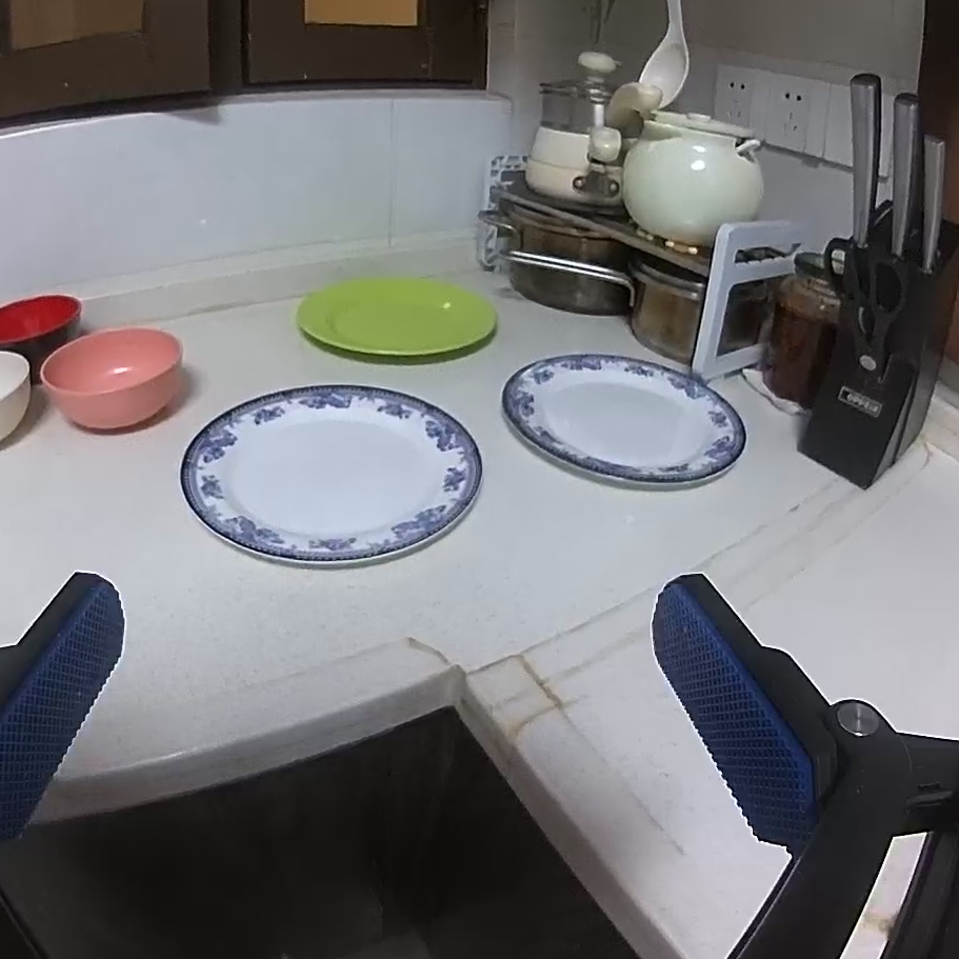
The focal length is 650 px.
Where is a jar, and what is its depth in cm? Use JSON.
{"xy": [805, 328], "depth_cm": 47.8}
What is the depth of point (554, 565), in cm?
34.9
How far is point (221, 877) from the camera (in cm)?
30.3
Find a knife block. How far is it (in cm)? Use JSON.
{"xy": [882, 365], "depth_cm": 36.9}
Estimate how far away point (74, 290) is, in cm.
61.9
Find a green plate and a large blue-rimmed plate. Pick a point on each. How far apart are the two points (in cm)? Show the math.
Green plate: at (397, 317), depth ≈ 65.9 cm
Large blue-rimmed plate: at (332, 474), depth ≈ 42.3 cm
Difference in the image plane ≈ 13.5 cm
Depth difference = 65.9 − 42.3 = 23.6 cm
Straight-line distance = √(difference in the image plane² + depth difference²) = √(13.5² + 23.6²) = 27.2 cm
